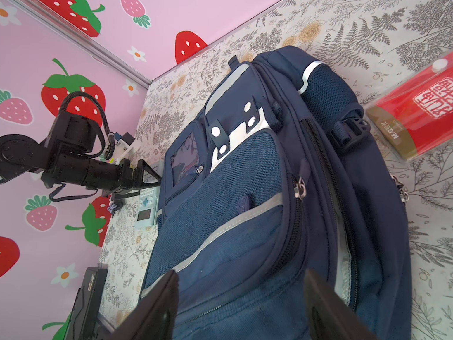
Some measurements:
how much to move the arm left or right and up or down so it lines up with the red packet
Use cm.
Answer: 22.1 to the right, 5.3 up
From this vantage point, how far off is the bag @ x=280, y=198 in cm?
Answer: 15.6
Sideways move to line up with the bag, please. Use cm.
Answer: 3.3 to the right
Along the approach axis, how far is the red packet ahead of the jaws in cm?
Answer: 15.5
